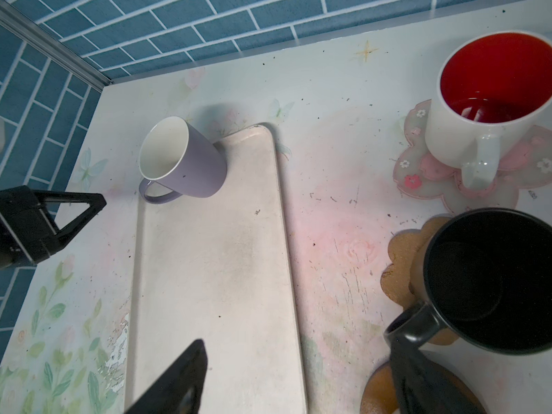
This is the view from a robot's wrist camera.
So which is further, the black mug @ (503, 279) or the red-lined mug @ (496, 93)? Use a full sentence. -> Measured from the camera, the farther of the black mug @ (503, 279) and the red-lined mug @ (496, 93) is the red-lined mug.
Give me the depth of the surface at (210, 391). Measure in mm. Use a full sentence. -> The surface at (210, 391) sits 298 mm from the camera.
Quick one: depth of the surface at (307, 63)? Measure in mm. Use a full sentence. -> The surface at (307, 63) has a depth from the camera of 387 mm.
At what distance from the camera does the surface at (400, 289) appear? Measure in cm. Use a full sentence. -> From where the picture was taken, the surface at (400, 289) is about 23.6 cm away.
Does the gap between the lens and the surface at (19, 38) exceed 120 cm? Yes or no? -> no
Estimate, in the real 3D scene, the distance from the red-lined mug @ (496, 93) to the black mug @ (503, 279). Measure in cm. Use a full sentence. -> The straight-line distance between the red-lined mug @ (496, 93) and the black mug @ (503, 279) is 17.3 cm.
